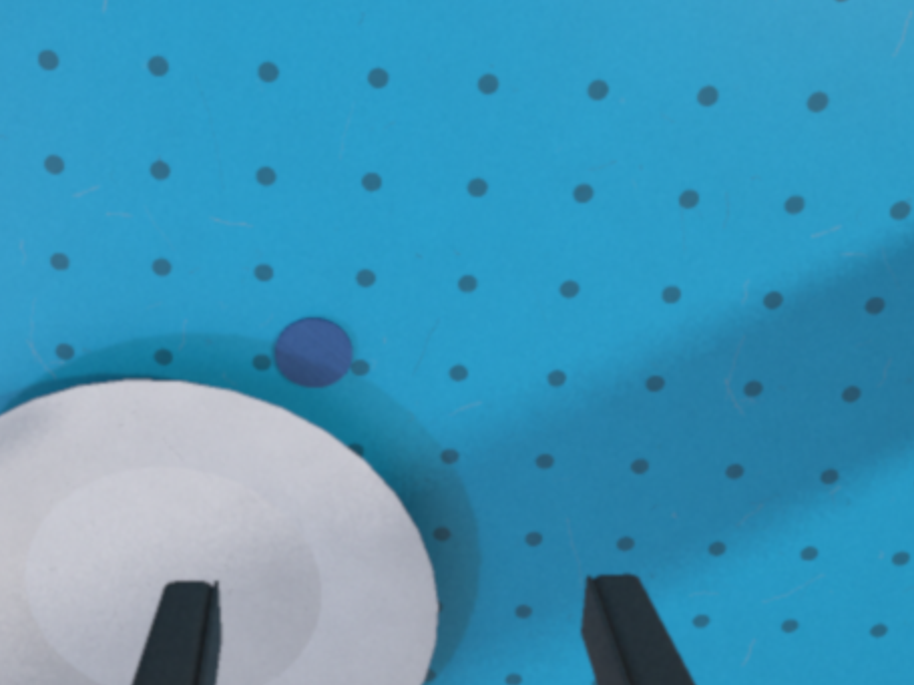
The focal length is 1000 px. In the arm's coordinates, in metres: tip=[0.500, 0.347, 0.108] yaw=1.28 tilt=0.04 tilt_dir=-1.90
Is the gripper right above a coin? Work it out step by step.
Coin: pixel (314, 352)
Where the gripper would land: (385, 204)
Offset right in the picture ≈ -0.023 m
Offset up in the picture ≈ -0.050 m
Picture right, in the arm's axes = (cos(yaw), sin(yaw)) = (cos(1.28), sin(1.28)) = (0.287, 0.958)
Picture up, in the arm's axes = (-sin(yaw), cos(yaw)) = (-0.958, 0.287)
Move = offset right × picture right + offset up × picture up = -0.023 × (0.287, 0.958) + (-0.050) × (-0.958, 0.287) = (0.041, -0.036) m
New position = tip + move = (0.500, 0.347) + (0.041, -0.036) = (0.541, 0.311) m
Distance to move = √(0.041² + (-0.036)²) = 0.055 m
Lined up (within 0.02 m)? 0.055 ≥ 0.02, so no
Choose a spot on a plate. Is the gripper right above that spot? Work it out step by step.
Plate: pixel (149, 507)
Where the gripper would land: (385, 204)
Offset right in the picture ≈ -0.080 m
Offset up in the picture ≈ -0.109 m
Picture right, in the arm's axes = (cos(yaw), sin(yaw)) = (cos(1.28), sin(1.28)) = (0.287, 0.958)
Picture up, in the arm's axes = (-sin(yaw), cos(yaw)) = (-0.958, 0.287)
Move = offset right × picture right + offset up × picture up = -0.080 × (0.287, 0.958) + (-0.109) × (-0.958, 0.287) = (0.081, -0.108) m
New position = tip + move = (0.500, 0.347) + (0.081, -0.108) = (0.581, 0.239) m
Distance to move = √(0.081² + (-0.108)²) = 0.135 m
Lined up (within 0.02 m)? 0.135 ≥ 0.02, so no
